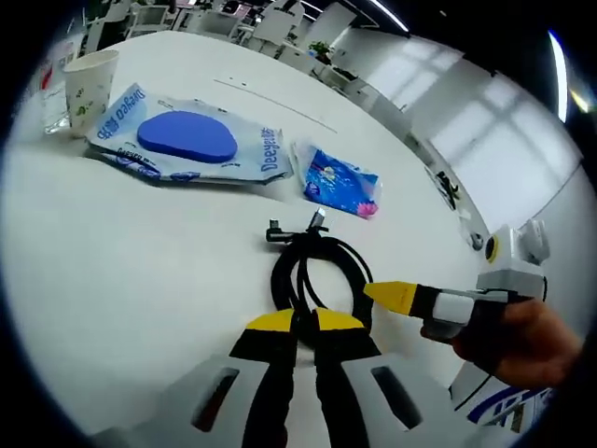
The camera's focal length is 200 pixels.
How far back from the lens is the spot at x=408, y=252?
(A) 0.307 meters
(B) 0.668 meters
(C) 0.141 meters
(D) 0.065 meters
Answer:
(A)
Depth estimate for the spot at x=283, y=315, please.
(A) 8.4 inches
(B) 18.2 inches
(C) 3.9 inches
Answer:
(C)
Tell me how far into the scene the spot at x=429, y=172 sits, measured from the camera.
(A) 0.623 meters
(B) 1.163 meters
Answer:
(B)
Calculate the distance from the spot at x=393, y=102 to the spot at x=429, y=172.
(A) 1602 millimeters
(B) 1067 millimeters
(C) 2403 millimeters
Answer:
(C)
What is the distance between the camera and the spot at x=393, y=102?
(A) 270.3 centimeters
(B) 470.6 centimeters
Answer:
(A)
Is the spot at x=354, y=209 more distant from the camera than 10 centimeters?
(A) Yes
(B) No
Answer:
(A)
